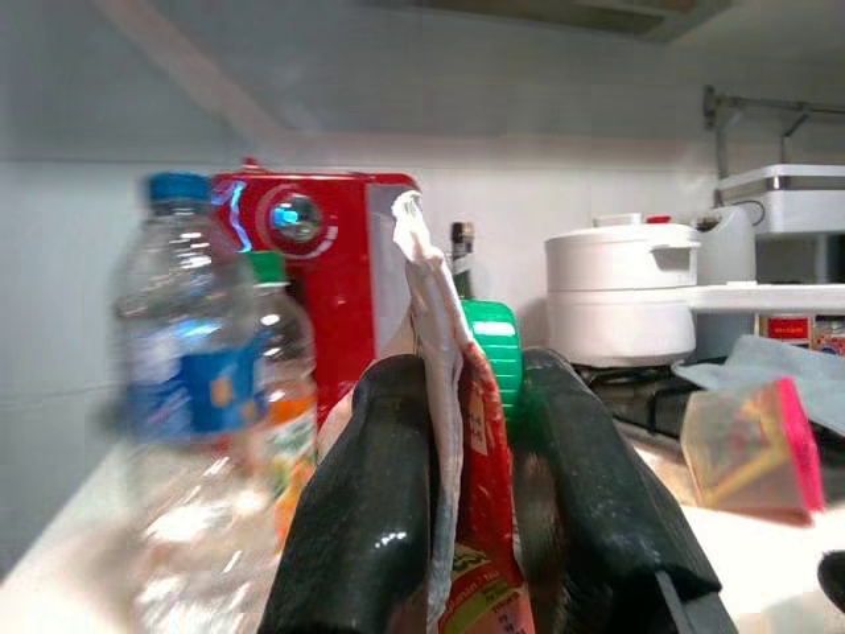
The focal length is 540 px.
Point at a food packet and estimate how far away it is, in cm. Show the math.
Pixel: (746, 436)
Endpoints: (740, 389), (759, 510)
Apparent size = sqrt((759 - 740)^2 + (510 - 389)^2) = 122 px
Real size: about 8.1 cm
Depth = focal length * real size / apparent size = 540 * 8.1 / 122 = 35.9 cm
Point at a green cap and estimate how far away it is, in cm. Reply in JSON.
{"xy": [268, 264], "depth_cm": 32.1}
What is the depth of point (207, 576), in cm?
22.0
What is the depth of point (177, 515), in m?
0.21
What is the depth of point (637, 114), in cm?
93.3
